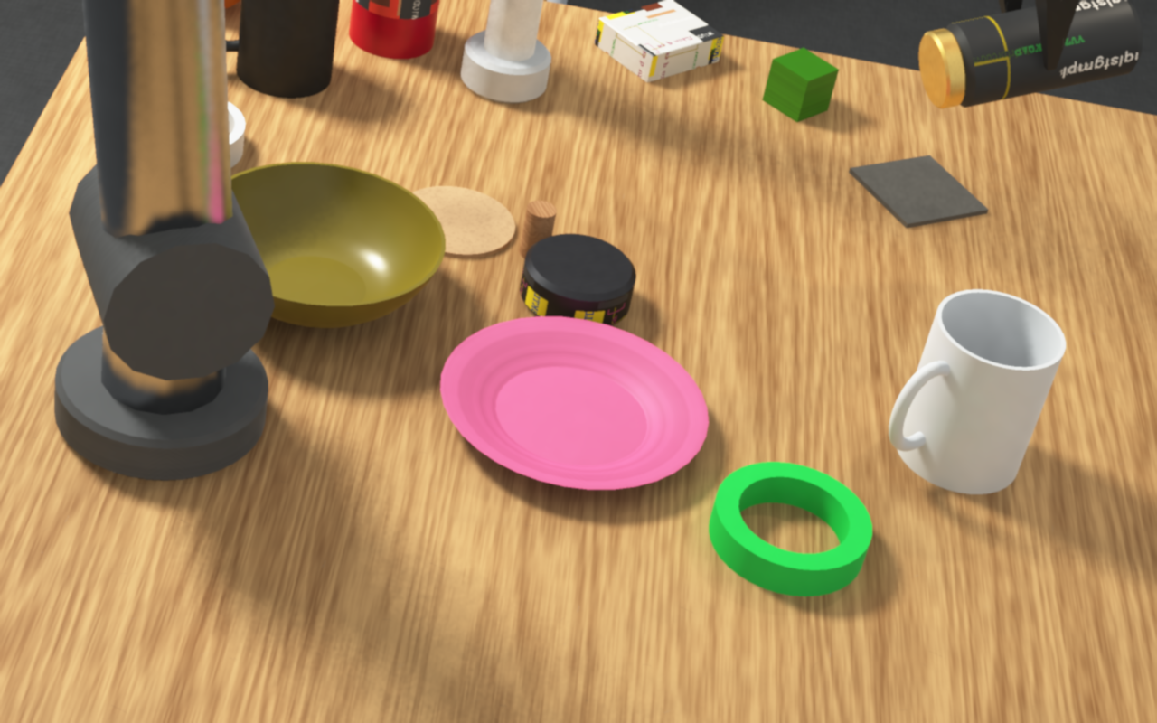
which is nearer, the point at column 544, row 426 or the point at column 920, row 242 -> point at column 544, row 426
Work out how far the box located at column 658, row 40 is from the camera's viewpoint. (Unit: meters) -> 1.88
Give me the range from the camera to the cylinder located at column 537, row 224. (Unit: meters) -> 1.60
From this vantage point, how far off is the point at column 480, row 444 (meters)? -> 1.41
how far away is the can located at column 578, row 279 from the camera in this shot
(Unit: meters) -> 1.55
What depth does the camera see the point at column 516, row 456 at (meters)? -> 1.42
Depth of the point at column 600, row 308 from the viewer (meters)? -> 1.55
